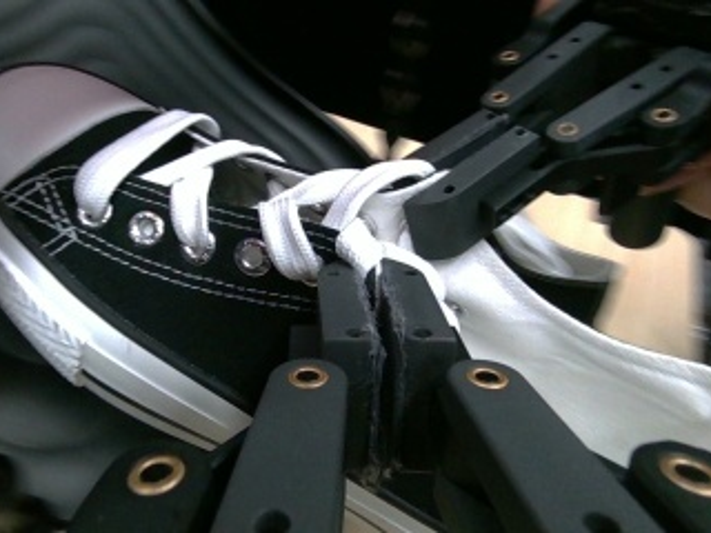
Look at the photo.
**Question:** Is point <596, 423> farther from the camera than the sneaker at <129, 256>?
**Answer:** Yep.

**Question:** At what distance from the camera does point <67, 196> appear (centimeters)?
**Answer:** About 11.9 centimeters from the camera.

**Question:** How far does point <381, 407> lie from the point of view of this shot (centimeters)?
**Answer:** The depth is 8.6 centimeters.

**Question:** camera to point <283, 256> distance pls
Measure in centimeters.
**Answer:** 10.8 centimeters, roughly.

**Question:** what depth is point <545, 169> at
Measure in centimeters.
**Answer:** 13.7 centimeters.

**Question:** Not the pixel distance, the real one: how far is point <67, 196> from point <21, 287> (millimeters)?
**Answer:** It comes to 27 millimeters.

